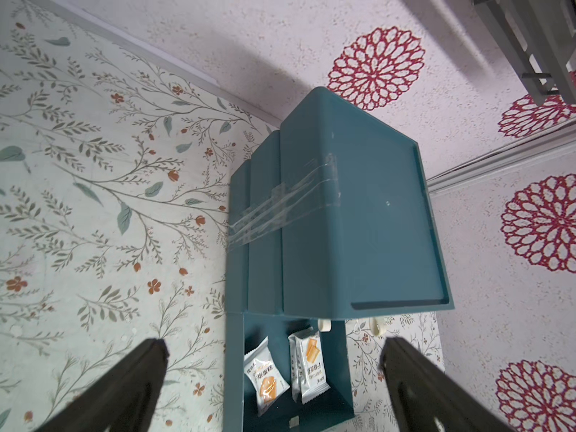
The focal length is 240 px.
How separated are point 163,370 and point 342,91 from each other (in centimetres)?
52.2

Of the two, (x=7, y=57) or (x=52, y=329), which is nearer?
(x=52, y=329)

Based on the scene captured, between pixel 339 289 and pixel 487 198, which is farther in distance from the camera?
pixel 487 198

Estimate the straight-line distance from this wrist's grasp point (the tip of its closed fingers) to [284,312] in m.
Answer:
0.14

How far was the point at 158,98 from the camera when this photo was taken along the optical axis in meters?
0.37

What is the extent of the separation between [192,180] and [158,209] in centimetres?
6.6

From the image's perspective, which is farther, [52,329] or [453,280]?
[453,280]

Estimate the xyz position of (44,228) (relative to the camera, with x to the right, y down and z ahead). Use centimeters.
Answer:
(-27.0, 1.3, 25.8)

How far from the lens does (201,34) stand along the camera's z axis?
0.39 meters

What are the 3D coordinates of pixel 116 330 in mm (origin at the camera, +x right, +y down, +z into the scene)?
(-197, 123, 272)

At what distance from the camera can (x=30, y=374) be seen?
0.23 metres

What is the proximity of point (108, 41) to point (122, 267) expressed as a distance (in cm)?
31.9

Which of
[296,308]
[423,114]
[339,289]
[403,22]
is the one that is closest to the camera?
[339,289]

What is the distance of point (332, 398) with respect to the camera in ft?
1.32

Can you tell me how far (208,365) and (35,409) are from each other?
0.544ft

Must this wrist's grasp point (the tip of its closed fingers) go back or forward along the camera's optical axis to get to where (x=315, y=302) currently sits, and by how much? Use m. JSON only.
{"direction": "forward", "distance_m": 0.102}

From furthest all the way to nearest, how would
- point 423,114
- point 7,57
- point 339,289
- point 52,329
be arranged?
point 423,114, point 7,57, point 52,329, point 339,289

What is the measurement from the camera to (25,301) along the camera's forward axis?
236 mm

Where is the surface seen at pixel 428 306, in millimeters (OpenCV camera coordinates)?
(139, 84, 246)

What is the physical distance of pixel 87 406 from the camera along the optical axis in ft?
0.20

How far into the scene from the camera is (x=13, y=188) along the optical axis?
0.25m

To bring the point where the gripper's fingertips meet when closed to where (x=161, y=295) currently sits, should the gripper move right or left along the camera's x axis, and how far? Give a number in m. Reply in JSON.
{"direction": "left", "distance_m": 0.160}

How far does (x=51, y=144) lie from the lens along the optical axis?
280 millimetres

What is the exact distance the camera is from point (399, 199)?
275mm

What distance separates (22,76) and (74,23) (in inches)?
4.40

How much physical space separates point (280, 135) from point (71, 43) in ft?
1.05

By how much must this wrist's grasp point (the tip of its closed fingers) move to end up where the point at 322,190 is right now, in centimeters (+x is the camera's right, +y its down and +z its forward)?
(3.2, -7.1, 11.6)
